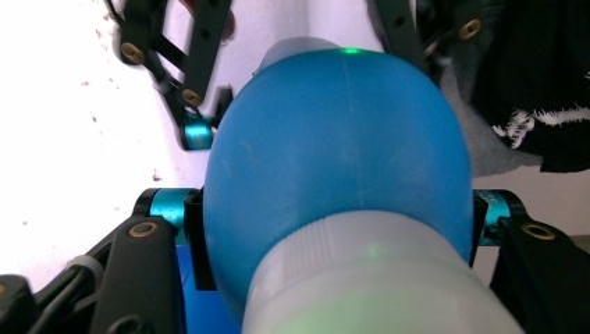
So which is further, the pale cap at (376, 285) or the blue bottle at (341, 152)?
The blue bottle

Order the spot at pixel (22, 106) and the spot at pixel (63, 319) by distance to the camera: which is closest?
The spot at pixel (63, 319)

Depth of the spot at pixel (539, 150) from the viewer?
15.5 inches

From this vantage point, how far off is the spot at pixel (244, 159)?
3.2 inches

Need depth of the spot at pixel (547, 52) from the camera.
12.5 inches

